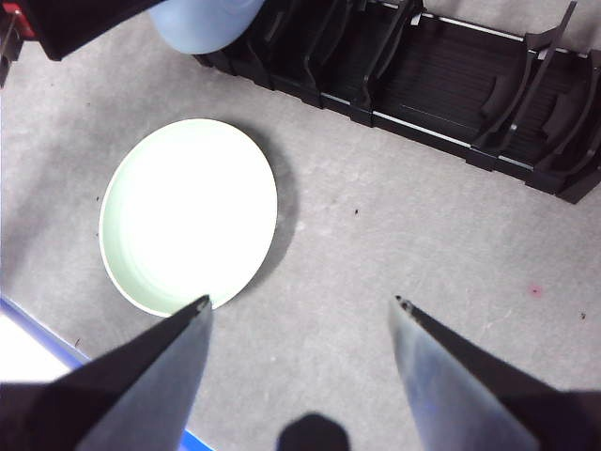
Operator: How far above or below the gripper's pointing line is the rack at pixel <441, 75> in the wrist camera image? Answer in a sentence.
Robot: The gripper's vertical error to the rack at pixel <441, 75>, expressed in its own frame, is 5.9 cm up.
Operator: How far to the left or right of where the gripper is pointing is the green plate at pixel <187, 211>? Answer in a sentence.
Robot: I need to move sideways to line up with the green plate at pixel <187, 211>, and the move is 12.6 cm to the left.
Operator: How far does the hand need to go straight ahead to be even with the green plate at pixel <187, 211>? Answer in a sentence.
Robot: Moving straight along its axis, the tool tip reaches the level of the green plate at pixel <187, 211> after 30.5 cm.
Operator: What's the range from the camera to the rack at pixel <441, 75>? Answer in a sentence.
Robot: The picture puts the rack at pixel <441, 75> at a depth of 38.4 cm.
Operator: L/R offset to the rack at pixel <441, 75> from the tips? Answer in a sentence.
Robot: The sideways correction needed to align the end effector with the rack at pixel <441, 75> is 12.2 cm to the right.
